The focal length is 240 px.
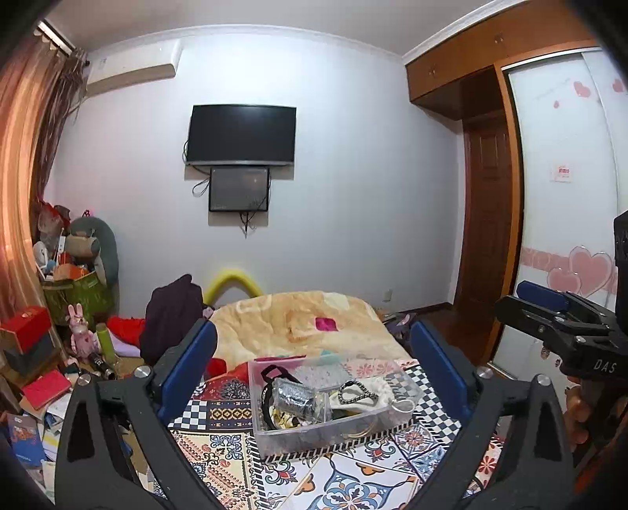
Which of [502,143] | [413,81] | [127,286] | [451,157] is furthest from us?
[451,157]

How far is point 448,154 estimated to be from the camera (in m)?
2.022

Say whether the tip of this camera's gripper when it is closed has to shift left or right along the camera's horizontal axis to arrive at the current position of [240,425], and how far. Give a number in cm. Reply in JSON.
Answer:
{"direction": "left", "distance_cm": 12.3}

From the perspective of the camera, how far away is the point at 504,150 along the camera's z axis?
151.5 centimetres

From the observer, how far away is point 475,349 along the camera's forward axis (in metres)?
1.645

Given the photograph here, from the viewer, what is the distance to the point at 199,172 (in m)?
1.438

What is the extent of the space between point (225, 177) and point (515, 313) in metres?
1.588

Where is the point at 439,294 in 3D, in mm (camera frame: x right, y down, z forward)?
(1318, 436, 2287)

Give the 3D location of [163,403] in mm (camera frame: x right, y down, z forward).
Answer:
(-54, 54, 61)

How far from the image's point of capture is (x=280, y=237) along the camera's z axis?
168.6 centimetres

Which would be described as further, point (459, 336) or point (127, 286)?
point (459, 336)

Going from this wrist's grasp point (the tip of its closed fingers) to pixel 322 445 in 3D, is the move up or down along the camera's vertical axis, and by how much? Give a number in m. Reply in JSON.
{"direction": "down", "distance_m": 0.250}

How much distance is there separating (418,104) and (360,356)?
229.0 centimetres

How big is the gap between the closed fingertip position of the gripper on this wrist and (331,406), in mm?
255

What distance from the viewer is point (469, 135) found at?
188.2 cm

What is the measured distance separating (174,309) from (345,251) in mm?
1314

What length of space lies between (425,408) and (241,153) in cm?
159.4

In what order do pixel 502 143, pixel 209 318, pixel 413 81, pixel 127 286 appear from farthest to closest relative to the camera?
pixel 413 81 → pixel 502 143 → pixel 127 286 → pixel 209 318

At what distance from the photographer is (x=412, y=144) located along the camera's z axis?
1.875 meters

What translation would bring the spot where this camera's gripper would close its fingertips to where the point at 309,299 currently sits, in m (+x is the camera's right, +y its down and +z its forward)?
(-0.021, 0.155, 0.865)

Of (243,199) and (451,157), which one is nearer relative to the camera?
(243,199)

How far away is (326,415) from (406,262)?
6.426 ft

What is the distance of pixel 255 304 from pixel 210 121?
1.242m

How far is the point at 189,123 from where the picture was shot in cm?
134.1

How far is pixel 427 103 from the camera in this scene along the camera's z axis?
1.750 m

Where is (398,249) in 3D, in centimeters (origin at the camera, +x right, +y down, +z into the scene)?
(71.7, -3.7, 200.0)

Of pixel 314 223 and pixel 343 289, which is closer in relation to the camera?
pixel 314 223
